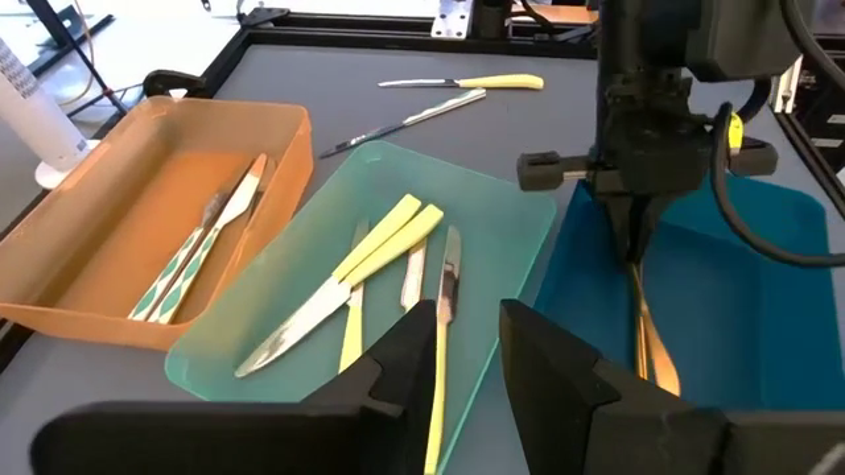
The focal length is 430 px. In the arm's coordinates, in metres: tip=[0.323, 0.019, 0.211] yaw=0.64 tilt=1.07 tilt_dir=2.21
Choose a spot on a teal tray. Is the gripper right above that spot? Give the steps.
Teal tray: at (520, 217)
Where the gripper would land: below the image
Offset right in the image ≈ 0.079 m
Offset up in the image ≈ 0.233 m
Image right, in the arm's axes = (cos(yaw), sin(yaw)) = (cos(0.64), sin(0.64)) = (0.802, 0.597)
Image up, in the arm's axes = (-sin(yaw), cos(yaw)) = (-0.597, 0.802)
Move = offset right × image right + offset up × image up = 0.079 × (0.802, 0.597) + 0.233 × (-0.597, 0.802) = (-0.076, 0.234) m
New position = tip + move = (0.323, 0.019) + (-0.076, 0.234) = (0.247, 0.253) m
Distance to move = √((-0.076)² + 0.234²) = 0.246 m
Lined up (within 0.02 m)? 0.246 ≥ 0.02, so no
